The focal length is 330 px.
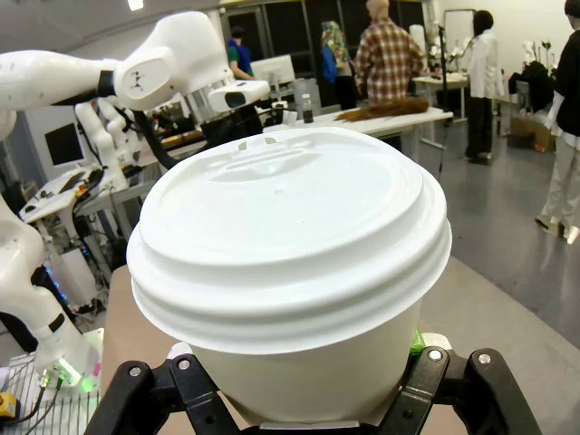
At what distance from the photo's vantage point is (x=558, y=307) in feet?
4.581

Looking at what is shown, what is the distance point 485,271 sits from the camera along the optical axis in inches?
71.42

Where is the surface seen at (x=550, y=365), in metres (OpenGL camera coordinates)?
(1.230, -0.660, -1.105)

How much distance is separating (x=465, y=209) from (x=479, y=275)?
892 millimetres

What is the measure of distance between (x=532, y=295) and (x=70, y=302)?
3188mm

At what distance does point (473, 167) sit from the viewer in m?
3.222

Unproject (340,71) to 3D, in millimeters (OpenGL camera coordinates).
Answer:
(691, 2123, -4170)

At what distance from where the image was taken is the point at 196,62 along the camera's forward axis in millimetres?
428

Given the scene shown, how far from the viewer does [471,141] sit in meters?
3.309

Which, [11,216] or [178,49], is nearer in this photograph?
[178,49]

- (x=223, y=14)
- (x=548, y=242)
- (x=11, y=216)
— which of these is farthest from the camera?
(x=223, y=14)

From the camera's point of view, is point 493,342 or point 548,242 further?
point 548,242

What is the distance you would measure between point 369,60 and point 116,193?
203.0 cm

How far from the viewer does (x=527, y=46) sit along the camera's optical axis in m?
3.458

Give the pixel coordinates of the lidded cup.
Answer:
(291,236)

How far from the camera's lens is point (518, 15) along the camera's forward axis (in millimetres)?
3394

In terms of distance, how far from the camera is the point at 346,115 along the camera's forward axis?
201.1 centimetres

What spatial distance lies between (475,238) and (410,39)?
1.604 m
